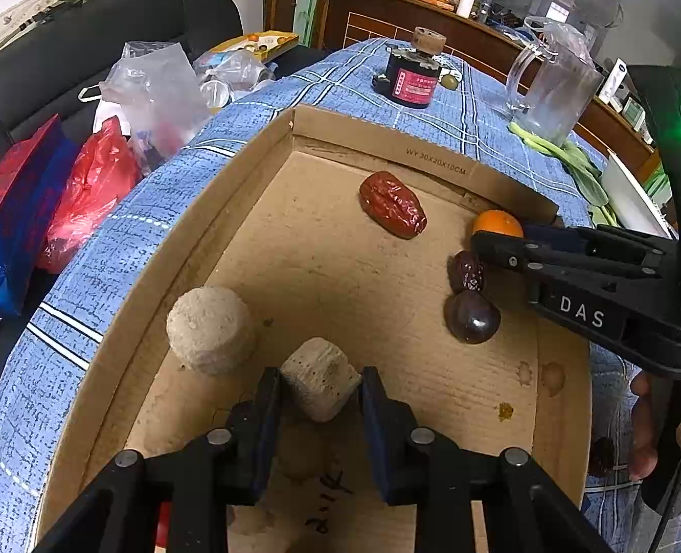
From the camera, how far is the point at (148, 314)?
4 inches
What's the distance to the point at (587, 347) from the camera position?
5 inches
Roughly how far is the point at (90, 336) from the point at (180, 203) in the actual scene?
4 inches
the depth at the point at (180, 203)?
6 inches
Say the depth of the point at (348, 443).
5 inches
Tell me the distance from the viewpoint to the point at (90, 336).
4 inches
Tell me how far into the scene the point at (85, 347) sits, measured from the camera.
4 inches
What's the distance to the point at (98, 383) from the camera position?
3 inches
